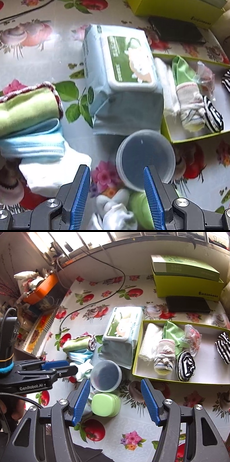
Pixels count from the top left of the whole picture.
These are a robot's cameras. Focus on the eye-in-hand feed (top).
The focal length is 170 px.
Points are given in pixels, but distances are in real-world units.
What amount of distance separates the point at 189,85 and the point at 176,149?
10.6 centimetres

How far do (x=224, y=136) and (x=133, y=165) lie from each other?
250mm

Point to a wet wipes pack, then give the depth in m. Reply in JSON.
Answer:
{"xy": [121, 78], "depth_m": 0.202}

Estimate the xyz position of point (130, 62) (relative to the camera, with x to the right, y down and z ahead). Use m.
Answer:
(0.019, -0.066, 0.214)

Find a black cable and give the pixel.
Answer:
(3, 19)

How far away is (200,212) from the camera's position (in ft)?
0.218

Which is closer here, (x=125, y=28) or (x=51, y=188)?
(x=51, y=188)

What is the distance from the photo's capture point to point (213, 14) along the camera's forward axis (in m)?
0.383

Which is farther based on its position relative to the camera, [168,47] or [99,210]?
[168,47]

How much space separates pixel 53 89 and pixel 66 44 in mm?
114

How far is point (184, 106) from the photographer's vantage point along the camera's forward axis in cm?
26.0

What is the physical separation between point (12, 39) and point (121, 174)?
0.944 feet

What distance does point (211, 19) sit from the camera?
1.330 ft

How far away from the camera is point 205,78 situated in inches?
11.74

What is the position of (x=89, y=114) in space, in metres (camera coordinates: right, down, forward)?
(-0.036, -0.001, 0.247)

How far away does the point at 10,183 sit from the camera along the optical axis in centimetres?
18.4

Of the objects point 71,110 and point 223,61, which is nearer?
point 71,110

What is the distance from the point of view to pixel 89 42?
232 millimetres

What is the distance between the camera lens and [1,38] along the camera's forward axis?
246mm
